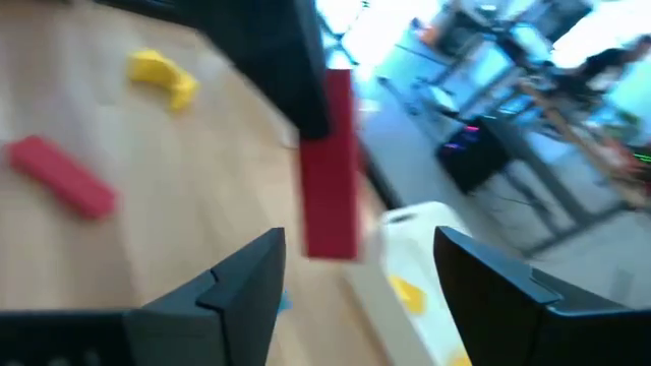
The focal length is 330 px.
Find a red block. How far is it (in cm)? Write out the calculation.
Position in the image: (37, 158)
Edges: (52, 189), (73, 159)
Size in pixels = sqrt((73 - 52)^2 + (189 - 159)^2) = 37 px
Real size: about 2.7 cm
Depth = focal length * real size / size in pixels = 330 * 2.7 / 37 = 24.1 cm
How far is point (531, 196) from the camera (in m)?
2.733
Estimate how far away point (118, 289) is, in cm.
22.9
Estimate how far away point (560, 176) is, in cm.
260.4
